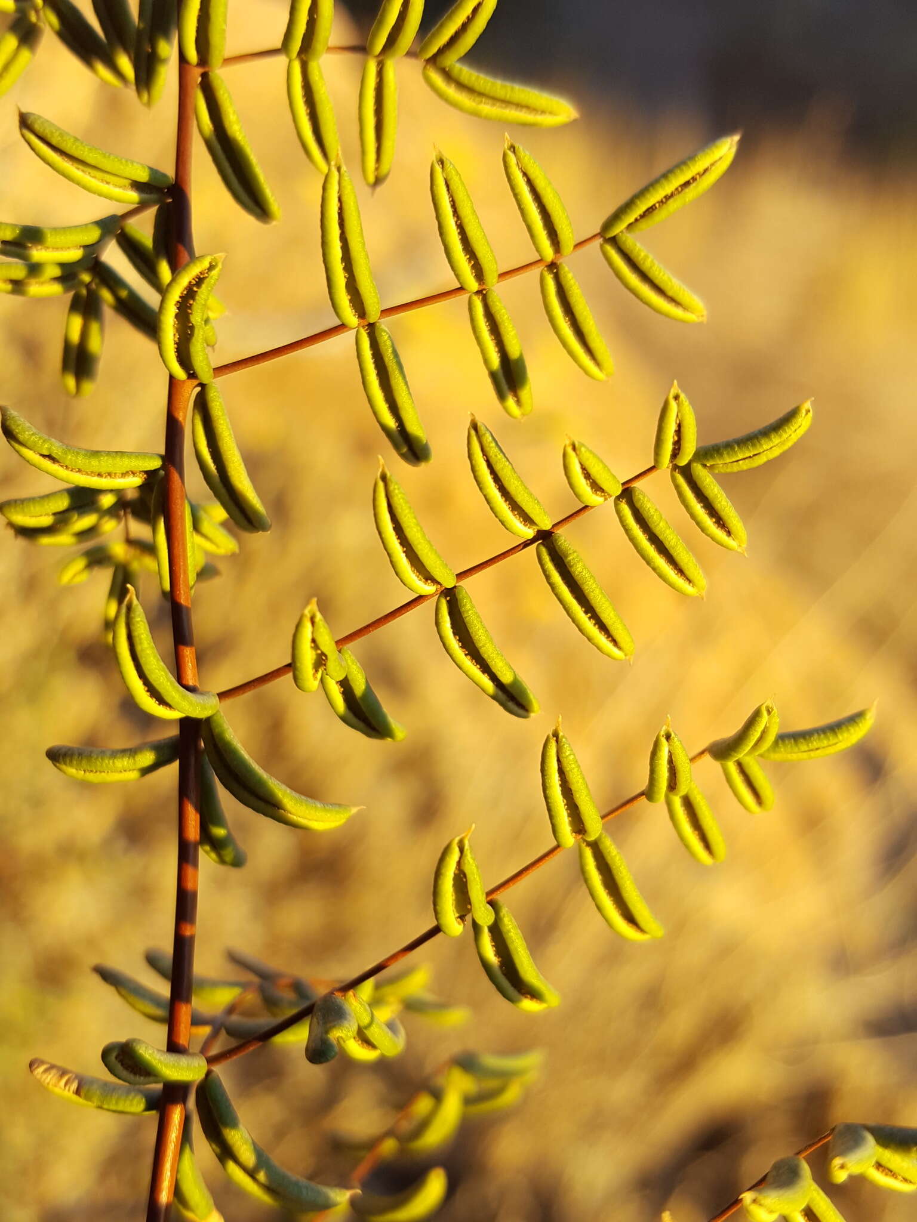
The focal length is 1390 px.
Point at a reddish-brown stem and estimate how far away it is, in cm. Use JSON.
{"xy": [419, 937], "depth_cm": 10.1}
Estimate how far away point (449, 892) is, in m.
0.097
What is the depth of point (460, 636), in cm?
9.8
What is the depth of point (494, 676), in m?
0.098
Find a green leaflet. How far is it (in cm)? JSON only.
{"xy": [346, 252], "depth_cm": 9.2}
